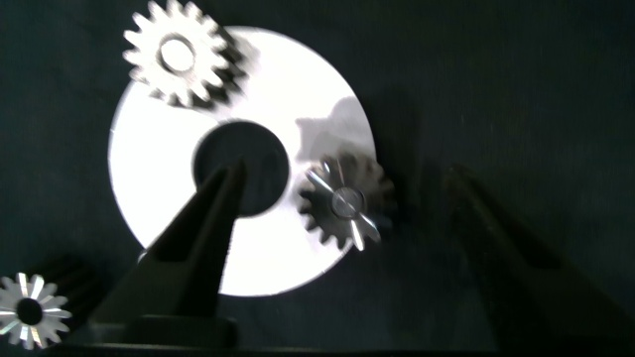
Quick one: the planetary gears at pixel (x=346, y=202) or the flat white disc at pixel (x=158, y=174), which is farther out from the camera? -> The flat white disc
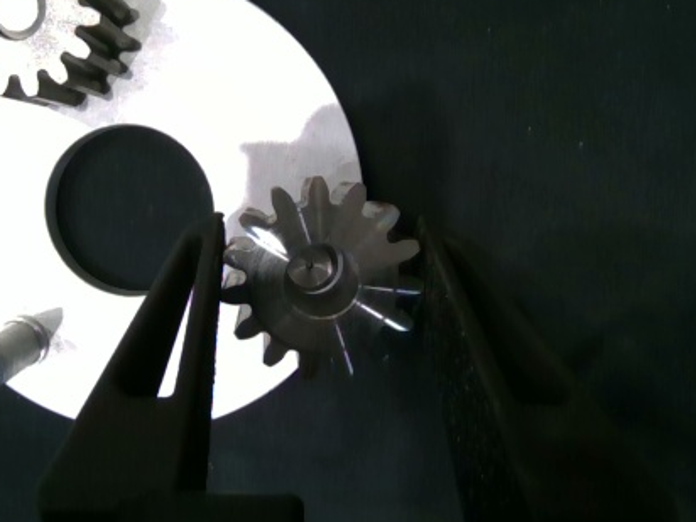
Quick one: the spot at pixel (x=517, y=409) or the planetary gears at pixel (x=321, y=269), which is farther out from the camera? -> The planetary gears at pixel (x=321, y=269)
